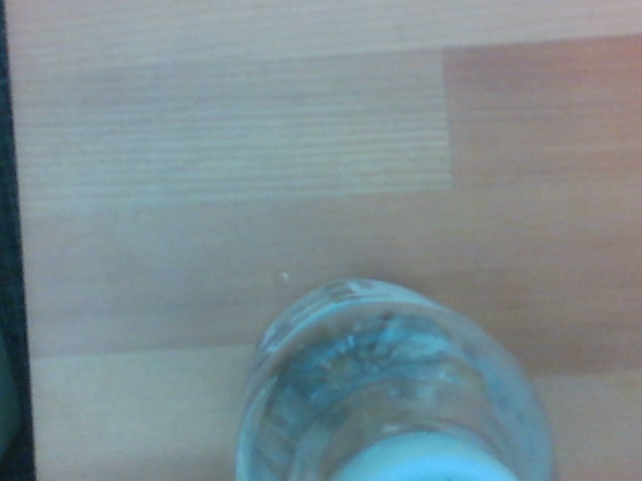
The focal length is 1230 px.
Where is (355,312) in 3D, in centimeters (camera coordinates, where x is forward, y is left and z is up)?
(24.8, -0.7, -1.5)

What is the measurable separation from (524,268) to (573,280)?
0.015 metres

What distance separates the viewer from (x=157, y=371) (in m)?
0.368

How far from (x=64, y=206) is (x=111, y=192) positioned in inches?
0.57

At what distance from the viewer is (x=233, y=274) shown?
0.369 meters

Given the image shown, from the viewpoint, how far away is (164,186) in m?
0.369

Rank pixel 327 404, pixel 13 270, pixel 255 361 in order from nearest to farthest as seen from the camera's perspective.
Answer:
pixel 327 404 < pixel 255 361 < pixel 13 270

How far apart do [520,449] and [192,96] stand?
181mm

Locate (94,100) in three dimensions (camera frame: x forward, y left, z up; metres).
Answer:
(0.368, 0.068, 0.042)

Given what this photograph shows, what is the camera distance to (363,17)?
0.372m

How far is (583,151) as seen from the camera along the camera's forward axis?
1.228 feet

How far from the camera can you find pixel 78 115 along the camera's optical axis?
14.47 inches

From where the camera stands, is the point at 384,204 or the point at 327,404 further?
the point at 384,204

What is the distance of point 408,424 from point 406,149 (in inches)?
7.38

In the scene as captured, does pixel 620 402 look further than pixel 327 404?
Yes

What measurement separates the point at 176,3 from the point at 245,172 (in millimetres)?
55

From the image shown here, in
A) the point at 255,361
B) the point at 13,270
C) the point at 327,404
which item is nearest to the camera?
the point at 327,404

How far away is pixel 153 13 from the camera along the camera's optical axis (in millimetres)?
370

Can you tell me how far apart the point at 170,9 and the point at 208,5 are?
0.46 inches

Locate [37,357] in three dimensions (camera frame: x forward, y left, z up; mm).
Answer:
(366, 85, -35)

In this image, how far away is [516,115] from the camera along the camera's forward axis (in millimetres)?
374

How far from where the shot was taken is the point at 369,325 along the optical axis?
0.240 meters

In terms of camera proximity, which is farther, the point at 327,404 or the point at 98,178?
the point at 98,178
